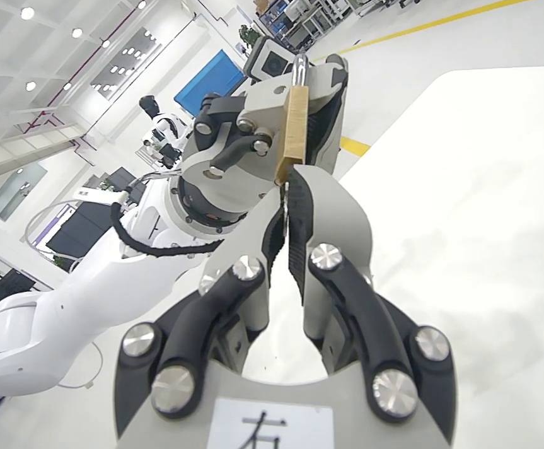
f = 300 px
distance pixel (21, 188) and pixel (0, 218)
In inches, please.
24.3 inches
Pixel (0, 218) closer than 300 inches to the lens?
yes
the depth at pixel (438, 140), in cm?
41.1 centimeters
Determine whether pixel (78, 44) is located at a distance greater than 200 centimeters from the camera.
yes
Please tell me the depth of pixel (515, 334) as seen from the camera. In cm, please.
22.6 centimeters
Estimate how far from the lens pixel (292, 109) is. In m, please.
0.122 meters
